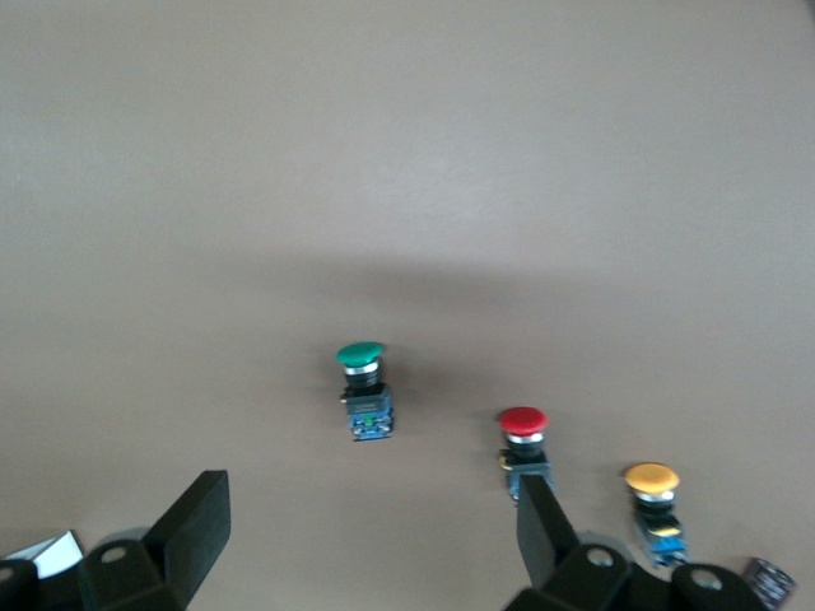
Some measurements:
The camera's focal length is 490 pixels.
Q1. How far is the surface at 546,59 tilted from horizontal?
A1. Approx. 0°.

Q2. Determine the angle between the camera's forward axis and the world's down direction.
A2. Approx. 10°.

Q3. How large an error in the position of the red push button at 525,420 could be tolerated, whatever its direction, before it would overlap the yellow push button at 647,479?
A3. Approx. 8.7 cm.

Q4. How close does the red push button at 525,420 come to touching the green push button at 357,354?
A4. Approx. 11.6 cm.

